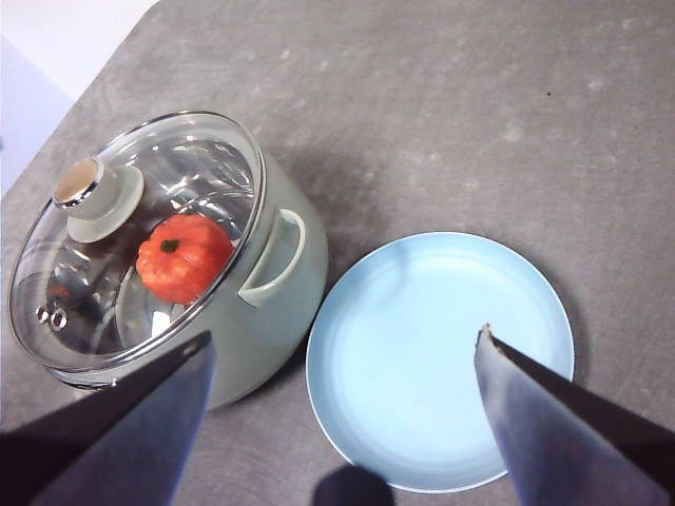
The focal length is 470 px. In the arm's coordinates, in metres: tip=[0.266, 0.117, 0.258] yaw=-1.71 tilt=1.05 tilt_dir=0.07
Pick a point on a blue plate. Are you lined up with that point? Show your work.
Blue plate: pixel (392, 385)
Where the gripper would land if lowered vertically: (461, 491)
Gap right in the image ≈ -0.044 m
Gap up in the image ≈ 0.080 m
Image right, in the arm's axes = (cos(yaw), sin(yaw)) = (cos(-1.71), sin(-1.71)) = (-0.139, -0.990)
Image up, in the arm's axes = (-sin(yaw), cos(yaw)) = (0.990, -0.139)
Move = gap right × image right + gap up × image up = -0.044 × (-0.139, -0.990) + 0.080 × (0.990, -0.139) = (0.085, 0.032) m
Goal = tip + move = (0.266, 0.117) + (0.085, 0.032) = (0.351, 0.149) m
Distance to move = √(0.085² + 0.032²) = 0.091 m
Lined up (within 0.02 m)? 0.091 ≥ 0.02, so no
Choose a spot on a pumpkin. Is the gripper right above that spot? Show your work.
Pumpkin: pixel (186, 252)
Where the gripper would land if lowered vertically: (461, 491)
Gap right in the image ≈ -0.187 m
Gap up in the image ≈ 0.172 m
Image right, in the arm's axes = (cos(yaw), sin(yaw)) = (cos(-1.71), sin(-1.71)) = (-0.139, -0.990)
Image up, in the arm's axes = (-sin(yaw), cos(yaw)) = (0.990, -0.139)
Move = gap right × image right + gap up × image up = -0.187 × (-0.139, -0.990) + 0.172 × (0.990, -0.139) = (0.196, 0.161) m
Goal = tip + move = (0.266, 0.117) + (0.196, 0.161) = (0.462, 0.278) m
Distance to move = √(0.196² + 0.161²) = 0.254 m
Lined up (within 0.02 m)? 0.254 ≥ 0.02, so no
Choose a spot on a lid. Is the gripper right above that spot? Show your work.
Lid: pixel (85, 313)
Where the gripper would land if lowered vertically: (461, 491)
Gap right in the image ≈ -0.288 m
Gap up in the image ≈ 0.139 m
Image right, in the arm's axes = (cos(yaw), sin(yaw)) = (cos(-1.71), sin(-1.71)) = (-0.139, -0.990)
Image up, in the arm's axes = (-sin(yaw), cos(yaw)) = (0.990, -0.139)
Move = gap right × image right + gap up × image up = -0.288 × (-0.139, -0.990) + 0.139 × (0.990, -0.139) = (0.178, 0.266) m
Goal = tip + move = (0.266, 0.117) + (0.178, 0.266) = (0.444, 0.383) m
Distance to move = √(0.178² + 0.266²) = 0.320 m
Lined up (within 0.02 m)? 0.320 ≥ 0.02, so no
